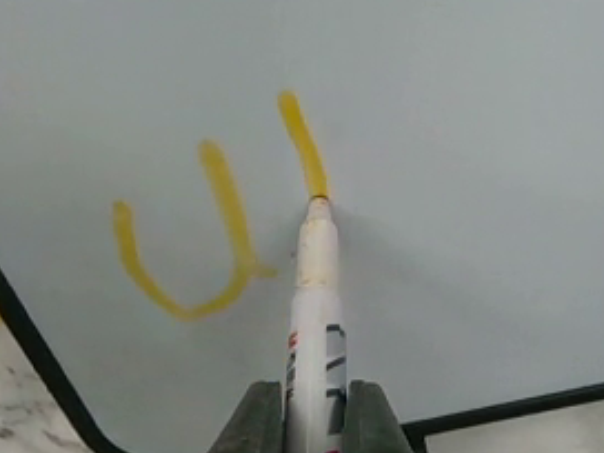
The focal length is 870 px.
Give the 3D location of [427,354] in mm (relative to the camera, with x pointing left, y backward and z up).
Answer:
(-30, -208, -31)

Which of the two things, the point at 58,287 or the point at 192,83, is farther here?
the point at 58,287

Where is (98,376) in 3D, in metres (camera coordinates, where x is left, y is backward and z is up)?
(0.049, -0.210, -0.036)

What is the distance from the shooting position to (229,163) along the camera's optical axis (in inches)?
6.98

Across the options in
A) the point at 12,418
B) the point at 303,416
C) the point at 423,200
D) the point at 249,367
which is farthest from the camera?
the point at 12,418

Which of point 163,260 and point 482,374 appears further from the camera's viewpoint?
point 482,374

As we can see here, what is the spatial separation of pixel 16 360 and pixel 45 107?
0.394 feet

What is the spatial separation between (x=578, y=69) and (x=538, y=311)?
0.199ft

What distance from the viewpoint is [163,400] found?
0.708 ft

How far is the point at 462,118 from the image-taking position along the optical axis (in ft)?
0.565

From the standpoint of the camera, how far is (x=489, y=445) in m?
0.239

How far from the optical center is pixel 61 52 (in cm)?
16.4

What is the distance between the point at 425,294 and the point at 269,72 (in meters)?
0.064

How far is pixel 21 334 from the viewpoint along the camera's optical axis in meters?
0.202

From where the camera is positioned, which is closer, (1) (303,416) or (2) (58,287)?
(1) (303,416)

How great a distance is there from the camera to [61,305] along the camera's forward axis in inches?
7.79

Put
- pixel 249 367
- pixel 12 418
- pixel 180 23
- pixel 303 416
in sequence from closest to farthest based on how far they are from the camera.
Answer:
pixel 303 416
pixel 180 23
pixel 249 367
pixel 12 418

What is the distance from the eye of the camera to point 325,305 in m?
0.155

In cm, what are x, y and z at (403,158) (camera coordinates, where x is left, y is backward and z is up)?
(-2.1, -17.7, 1.3)

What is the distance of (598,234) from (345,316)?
0.060m

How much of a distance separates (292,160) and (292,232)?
1.8 centimetres

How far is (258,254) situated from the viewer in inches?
7.49
